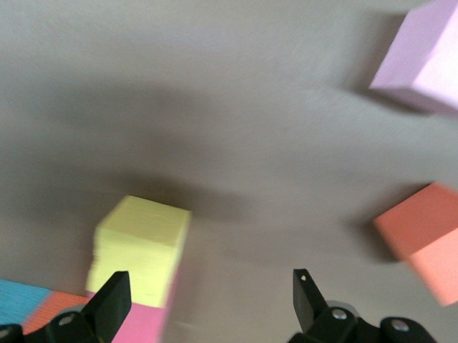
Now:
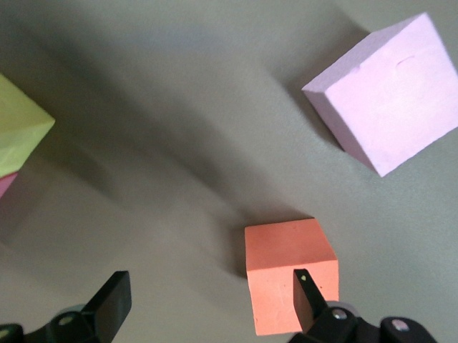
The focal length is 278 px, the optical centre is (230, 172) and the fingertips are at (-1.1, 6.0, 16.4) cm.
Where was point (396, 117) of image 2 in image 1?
out of view
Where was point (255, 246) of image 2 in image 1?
[400, 230]
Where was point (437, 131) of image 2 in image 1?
out of view
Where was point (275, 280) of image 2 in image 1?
[440, 251]
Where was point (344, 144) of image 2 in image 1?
[433, 112]
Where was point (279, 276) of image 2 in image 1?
[442, 246]
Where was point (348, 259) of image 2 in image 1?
out of view
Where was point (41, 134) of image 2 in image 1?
[188, 226]
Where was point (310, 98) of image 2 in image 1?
[382, 91]
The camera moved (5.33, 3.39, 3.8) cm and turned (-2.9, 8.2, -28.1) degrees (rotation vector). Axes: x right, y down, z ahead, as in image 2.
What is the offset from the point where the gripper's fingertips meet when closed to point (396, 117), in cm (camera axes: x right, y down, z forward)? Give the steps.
Match in image 1: out of view, so can't triangulate
Estimated depth ≈ 15.5 cm
Right of the camera = (x - centre x) * depth / focal length = (396 - 230) * 15.5 / 278 = 9.3 cm
Down from the camera = (y - centre y) * depth / focal length = (117 - 172) * 15.5 / 278 = -3.1 cm
Offset = (right, down, depth) - fingertips = (9.3, -3.1, 15.5) - (-1.1, 6.0, 16.4) = (10.4, -9.1, -0.9) cm
If I closed now, would that point be between the fingertips? no
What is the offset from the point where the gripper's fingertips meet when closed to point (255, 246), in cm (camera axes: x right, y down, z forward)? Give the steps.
Match in image 1: (400, 230)
Lens distortion: small
Without the rotation = (400, 230) rotated by (2.9, -8.2, 28.1) degrees = (310, 271)
Shift in x = 310 - 255 = 55 px
Pixels from centre = 310 - 230 = 80 px
Depth = (focal length * move right - pixels from centre * move ahead) / shift = (278 * 5.33 - 80 * 3.8) / 55 = (1481.74 - 304) / 55 = 1177.74 / 55 = 21.4 cm
Right of the camera = (x - centre x) * depth / focal length = (255 - 230) * 21.4 / 278 = 1.9 cm
Down from the camera = (y - centre y) * depth / focal length = (246 - 172) * 21.4 / 278 = 5.7 cm
Offset = (right, down, depth) - fingertips = (1.9, 5.7, 21.4) - (-1.1, 6.0, 16.4) = (3.0, -0.3, 5.0) cm
If I closed now, would that point be between the fingertips? no
